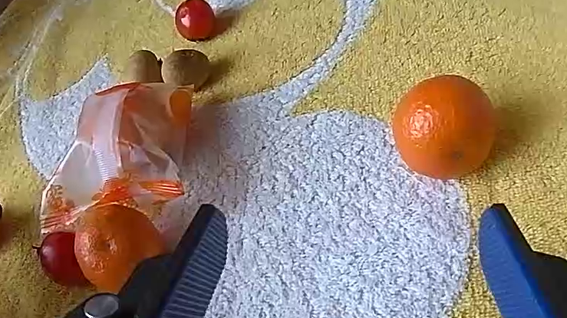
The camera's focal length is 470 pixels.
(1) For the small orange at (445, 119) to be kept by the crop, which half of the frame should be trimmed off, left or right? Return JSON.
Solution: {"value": "left"}
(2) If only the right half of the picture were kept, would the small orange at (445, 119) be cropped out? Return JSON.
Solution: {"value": "no"}
